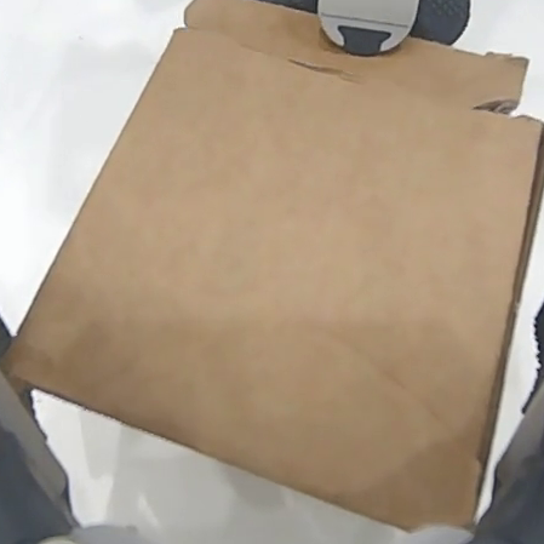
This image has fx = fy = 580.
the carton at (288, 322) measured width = 86mm
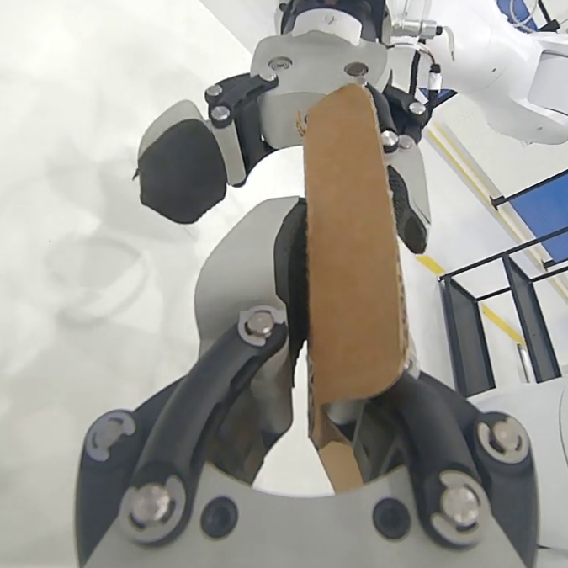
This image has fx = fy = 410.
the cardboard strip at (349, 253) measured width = 23mm
